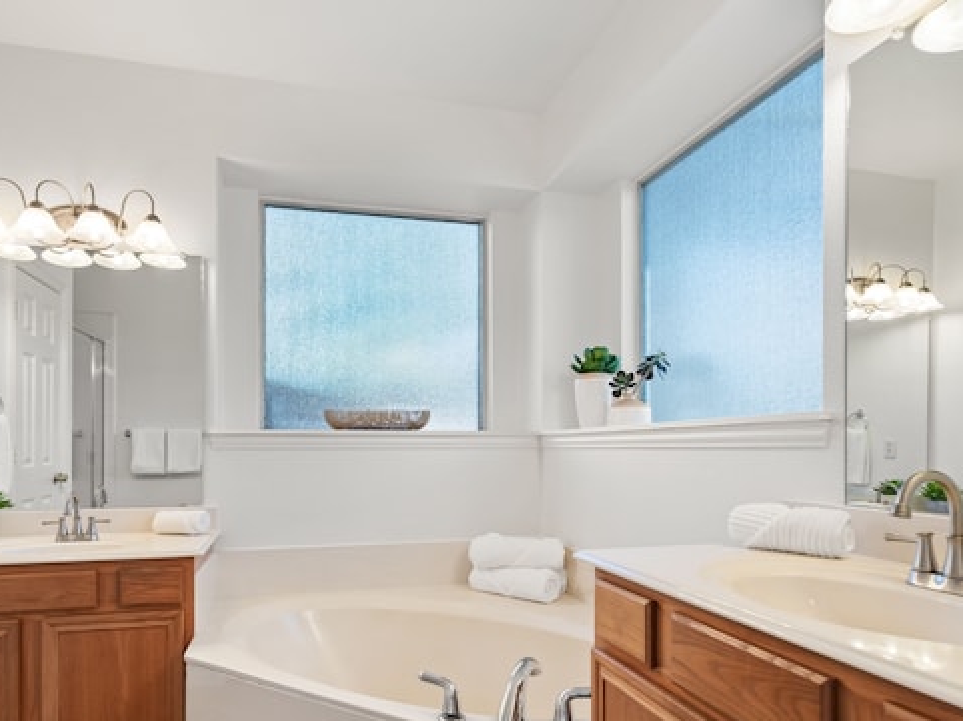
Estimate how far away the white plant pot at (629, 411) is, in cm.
257.0
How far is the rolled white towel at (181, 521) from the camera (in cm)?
249.6
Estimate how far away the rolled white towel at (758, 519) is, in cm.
162.5
